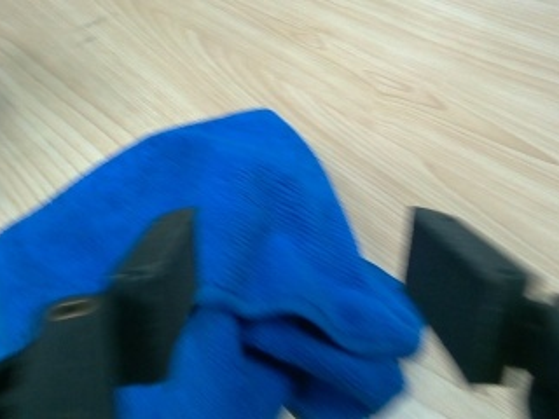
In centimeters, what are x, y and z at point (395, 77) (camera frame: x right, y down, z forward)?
(8.1, -9.2, 26.6)

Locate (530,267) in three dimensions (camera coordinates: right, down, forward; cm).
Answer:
(11.9, 2.8, 18.3)

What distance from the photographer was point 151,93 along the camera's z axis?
258mm

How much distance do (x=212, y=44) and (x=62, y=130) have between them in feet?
0.418

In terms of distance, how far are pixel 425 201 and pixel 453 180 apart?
0.077 feet

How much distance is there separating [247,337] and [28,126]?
20.7 centimetres

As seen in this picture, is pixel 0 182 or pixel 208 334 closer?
pixel 208 334

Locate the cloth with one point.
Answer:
(250, 201)

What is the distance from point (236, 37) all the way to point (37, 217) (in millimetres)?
198

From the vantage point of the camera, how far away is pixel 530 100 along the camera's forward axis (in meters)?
0.251

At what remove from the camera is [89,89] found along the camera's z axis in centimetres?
26.2

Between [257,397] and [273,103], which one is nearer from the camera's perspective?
[257,397]

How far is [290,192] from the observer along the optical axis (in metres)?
0.159

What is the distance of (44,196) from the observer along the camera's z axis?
209mm

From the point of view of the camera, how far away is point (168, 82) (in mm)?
265

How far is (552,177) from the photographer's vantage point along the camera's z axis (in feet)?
0.704

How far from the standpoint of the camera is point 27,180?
215 millimetres

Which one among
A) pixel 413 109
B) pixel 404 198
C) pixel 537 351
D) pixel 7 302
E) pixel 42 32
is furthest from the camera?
pixel 42 32
